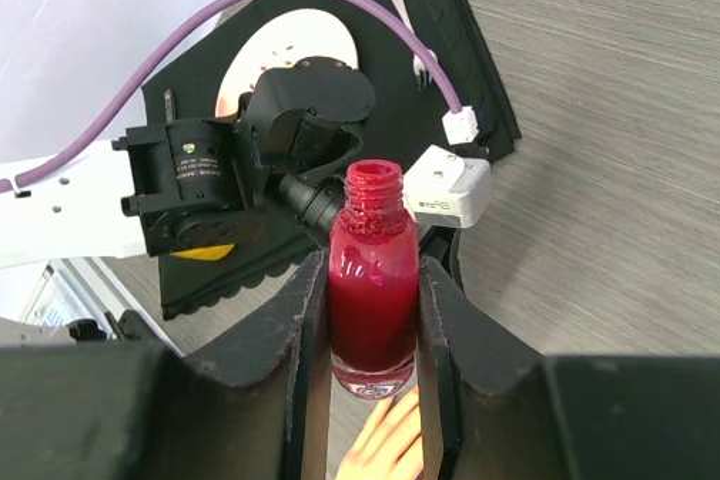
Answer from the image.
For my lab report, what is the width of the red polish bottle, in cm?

1.8

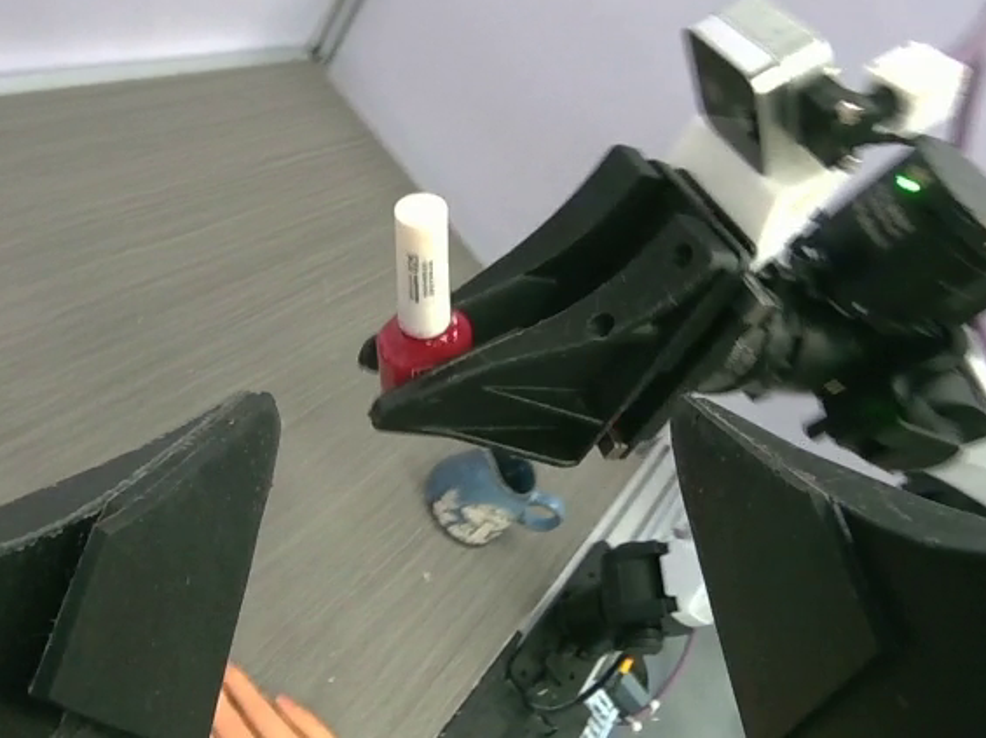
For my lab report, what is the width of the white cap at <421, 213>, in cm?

1.5

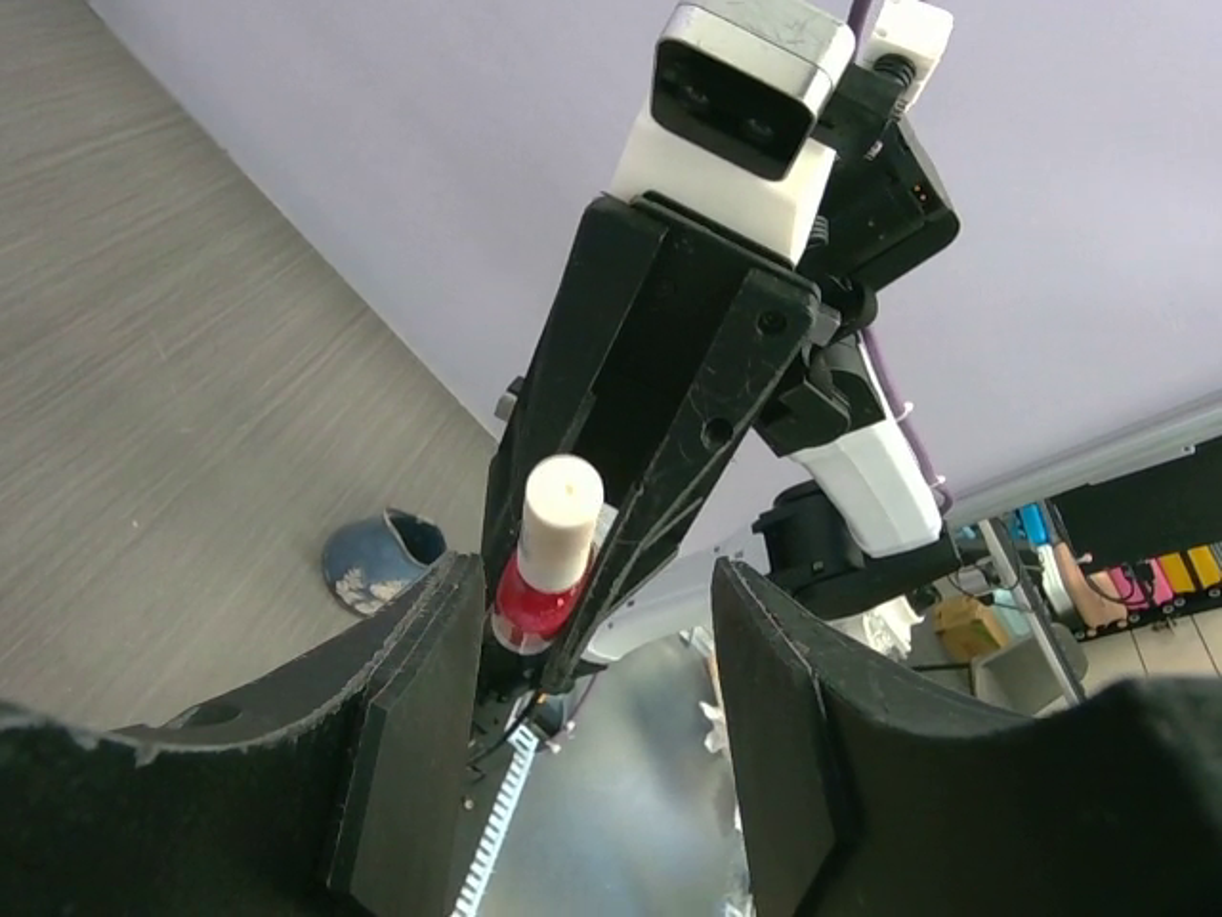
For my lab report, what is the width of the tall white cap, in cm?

1.5

